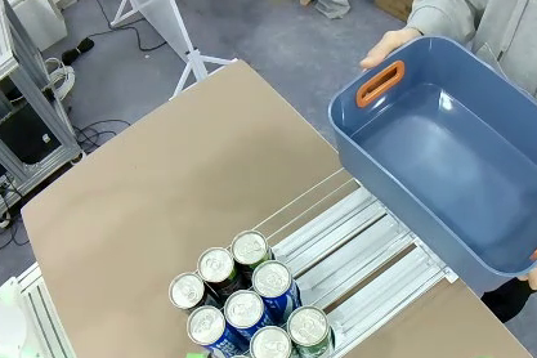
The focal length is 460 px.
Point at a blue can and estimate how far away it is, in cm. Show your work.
Location: (273, 283)
Edge pixels: (262, 300), (292, 280)
Span in pixels = √((292 − 262)² + (300 − 280)²) = 36 px
True span ≈ 4.6 cm
Depth = focal length × true span ÷ span in pixels = 460 × 4.6 ÷ 36 = 58.8 cm
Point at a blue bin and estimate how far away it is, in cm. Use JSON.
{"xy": [456, 150], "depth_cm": 58.4}
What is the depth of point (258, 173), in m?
0.835
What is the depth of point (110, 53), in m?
2.292
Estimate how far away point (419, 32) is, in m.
0.588
